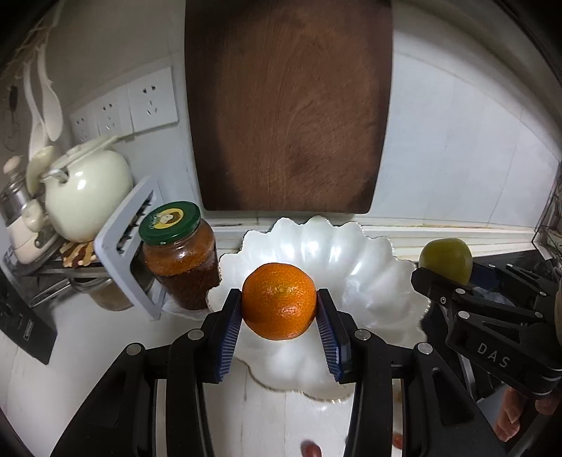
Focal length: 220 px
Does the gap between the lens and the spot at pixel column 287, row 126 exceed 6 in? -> Yes
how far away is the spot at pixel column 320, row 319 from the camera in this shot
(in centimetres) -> Roughly 9.9 cm
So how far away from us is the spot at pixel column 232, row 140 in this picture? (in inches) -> Roughly 10.3 in
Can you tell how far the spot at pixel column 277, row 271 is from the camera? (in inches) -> Roughly 4.5 in
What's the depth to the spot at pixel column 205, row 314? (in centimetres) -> Roughly 29.4 cm
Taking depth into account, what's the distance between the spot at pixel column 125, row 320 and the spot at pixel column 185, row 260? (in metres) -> Roughly 0.190 m
